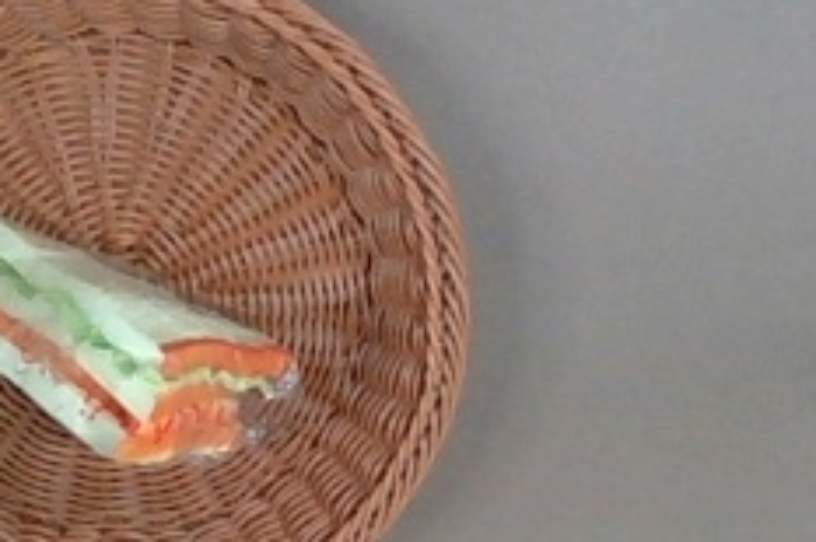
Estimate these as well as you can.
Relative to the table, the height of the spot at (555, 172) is 0 millimetres.
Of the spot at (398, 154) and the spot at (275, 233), the spot at (275, 233) is lower.
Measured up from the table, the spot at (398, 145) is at 56 millimetres.
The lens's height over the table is 579 millimetres.
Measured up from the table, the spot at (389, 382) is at 39 millimetres.
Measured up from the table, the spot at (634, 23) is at 0 millimetres.
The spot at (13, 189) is 15 millimetres above the table.
